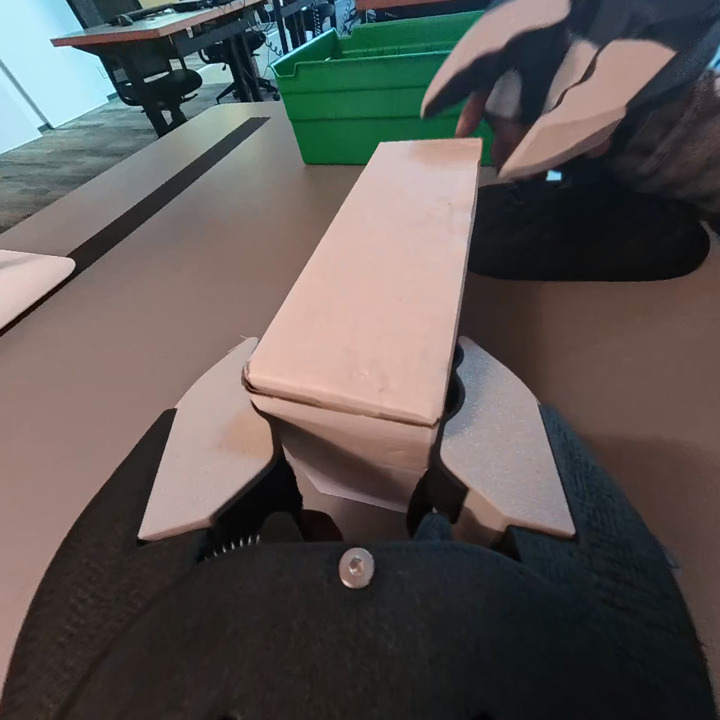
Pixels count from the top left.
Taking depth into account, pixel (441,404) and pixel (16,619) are 222 mm apart.
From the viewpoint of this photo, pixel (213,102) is 3375 mm away.
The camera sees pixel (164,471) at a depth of 69 mm.
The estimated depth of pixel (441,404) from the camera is 69 mm.
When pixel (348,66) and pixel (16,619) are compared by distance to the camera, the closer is pixel (16,619).
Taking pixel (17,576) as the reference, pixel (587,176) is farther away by 119 mm.
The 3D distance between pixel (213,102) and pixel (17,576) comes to 4631 mm.
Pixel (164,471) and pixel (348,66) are 404 mm apart.
